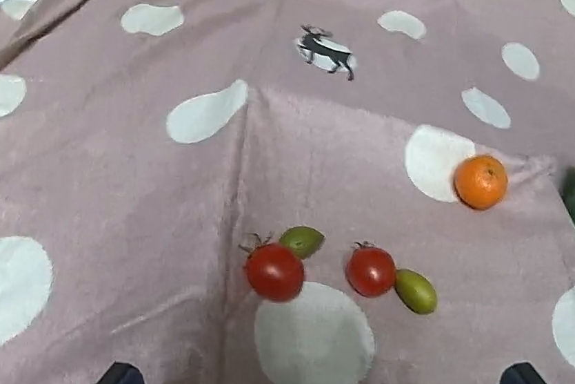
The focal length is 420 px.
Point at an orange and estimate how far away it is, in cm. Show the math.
Location: (481, 182)
Edges: (469, 158), (493, 207)
Size in the image = √((493 - 469)² + (207 - 158)²) = 55 px
Real size ≈ 4.4 cm
Distance from the camera = focal length · real size / size in the image = 420 · 4.4 / 55 = 33.6 cm
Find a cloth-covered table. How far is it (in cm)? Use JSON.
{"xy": [49, 153], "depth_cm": 23.5}
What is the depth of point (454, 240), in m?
0.304
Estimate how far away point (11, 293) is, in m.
0.176
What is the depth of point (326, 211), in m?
0.280
